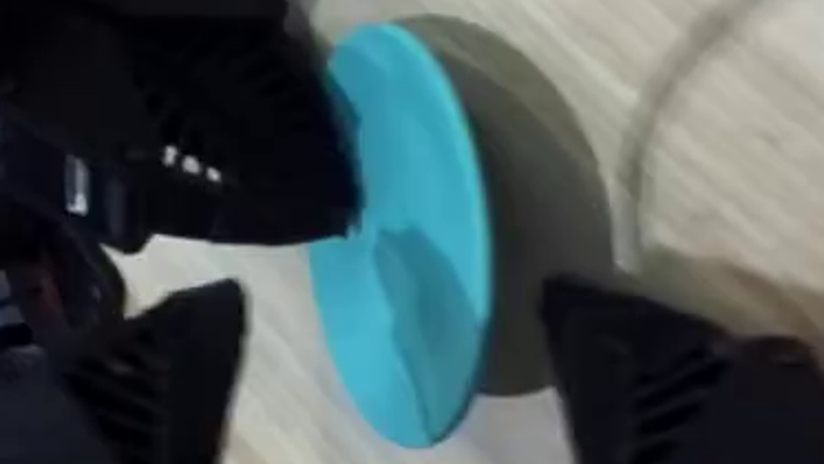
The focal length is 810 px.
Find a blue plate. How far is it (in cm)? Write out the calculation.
Location: (403, 275)
Edges: (400, 29), (400, 443)
Size in pixels = 443 - 29 = 414 px
True size ≈ 11.1 cm
Depth = focal length · true size / size in pixels = 810 · 11.1 / 414 = 21.7 cm
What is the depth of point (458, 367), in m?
0.19
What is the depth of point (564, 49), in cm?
19.1
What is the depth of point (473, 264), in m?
0.18
